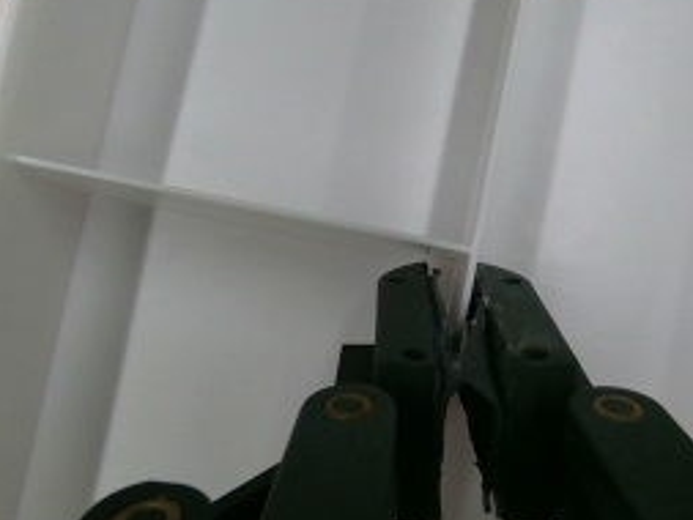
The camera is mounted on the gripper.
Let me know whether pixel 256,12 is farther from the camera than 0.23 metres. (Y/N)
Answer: N
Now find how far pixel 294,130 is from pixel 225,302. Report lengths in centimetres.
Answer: The distance is about 3.9 centimetres.
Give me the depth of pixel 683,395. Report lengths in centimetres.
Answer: That's 11.9 centimetres.
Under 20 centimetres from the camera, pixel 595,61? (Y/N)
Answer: Y
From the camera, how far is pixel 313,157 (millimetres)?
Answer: I'd say 129 millimetres.
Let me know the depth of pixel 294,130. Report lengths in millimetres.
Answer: Close to 130 millimetres.
